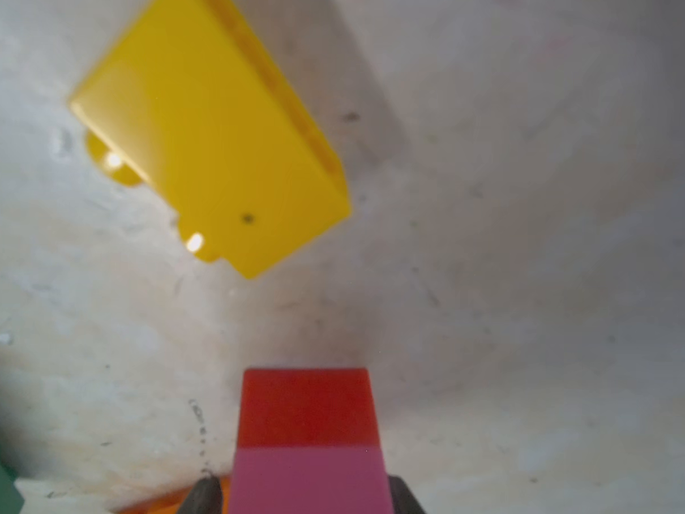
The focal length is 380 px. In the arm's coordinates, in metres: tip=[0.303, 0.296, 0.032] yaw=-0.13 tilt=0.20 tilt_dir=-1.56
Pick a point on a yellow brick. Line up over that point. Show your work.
Yellow brick: at (208, 127)
Where the gripper would land: (303, 408)
Error right in the picture ≈ -0.013 m
Error up in the picture ≈ 0.082 m
Picture right, in the arm's axes = (cos(yaw), sin(yaw)) = (cos(-0.13), sin(-0.13)) = (0.992, -0.130)
Picture up, in the arm's axes = (-sin(yaw), cos(yaw)) = (0.130, 0.992)
Move = error right × picture right + error up × picture up = -0.013 × (0.992, -0.130) + 0.082 × (0.130, 0.992) = (-0.002, 0.083) m
Goal = tip + move = (0.303, 0.296) + (-0.002, 0.083) = (0.301, 0.379) m
Distance to move = √((-0.002)² + 0.083²) = 0.083 m
Lined up already (within 0.02 m)? 0.083 ≥ 0.02, so no
